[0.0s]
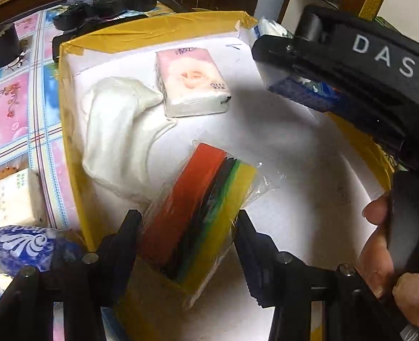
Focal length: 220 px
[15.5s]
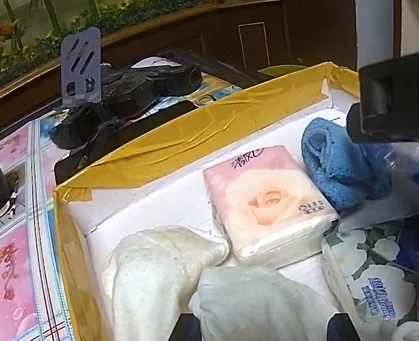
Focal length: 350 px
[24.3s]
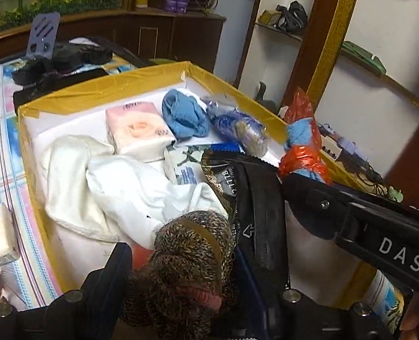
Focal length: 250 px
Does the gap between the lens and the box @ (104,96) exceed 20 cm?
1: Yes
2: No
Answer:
1: Yes
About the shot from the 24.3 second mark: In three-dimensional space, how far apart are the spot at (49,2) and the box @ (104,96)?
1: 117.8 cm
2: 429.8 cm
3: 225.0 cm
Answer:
1: 117.8 cm
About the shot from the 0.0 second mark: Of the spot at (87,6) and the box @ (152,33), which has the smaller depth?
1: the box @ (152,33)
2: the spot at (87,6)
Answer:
1: the box @ (152,33)
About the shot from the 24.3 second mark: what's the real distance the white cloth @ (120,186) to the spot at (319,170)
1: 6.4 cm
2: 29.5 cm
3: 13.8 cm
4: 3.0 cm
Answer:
3: 13.8 cm
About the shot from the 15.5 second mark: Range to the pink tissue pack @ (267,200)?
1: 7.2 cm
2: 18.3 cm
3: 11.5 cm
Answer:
2: 18.3 cm
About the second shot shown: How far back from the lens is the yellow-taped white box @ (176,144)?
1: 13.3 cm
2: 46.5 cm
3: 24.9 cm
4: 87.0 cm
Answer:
3: 24.9 cm
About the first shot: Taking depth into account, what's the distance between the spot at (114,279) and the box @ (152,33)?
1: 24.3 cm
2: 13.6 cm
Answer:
1: 24.3 cm
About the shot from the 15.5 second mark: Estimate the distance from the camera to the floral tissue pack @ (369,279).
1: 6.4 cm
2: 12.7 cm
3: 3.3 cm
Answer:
2: 12.7 cm
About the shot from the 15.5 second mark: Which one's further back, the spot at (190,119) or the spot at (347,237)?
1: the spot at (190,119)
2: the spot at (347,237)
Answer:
1: the spot at (190,119)
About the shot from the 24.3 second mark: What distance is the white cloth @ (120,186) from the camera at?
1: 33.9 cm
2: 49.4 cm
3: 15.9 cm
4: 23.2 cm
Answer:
3: 15.9 cm
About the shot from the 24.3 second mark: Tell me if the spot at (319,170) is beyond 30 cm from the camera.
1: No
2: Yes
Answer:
1: No
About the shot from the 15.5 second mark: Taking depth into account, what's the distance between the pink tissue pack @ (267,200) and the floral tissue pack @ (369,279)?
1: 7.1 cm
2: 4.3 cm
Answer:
1: 7.1 cm
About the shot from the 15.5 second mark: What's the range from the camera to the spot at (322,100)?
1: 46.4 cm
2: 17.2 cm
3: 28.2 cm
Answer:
3: 28.2 cm
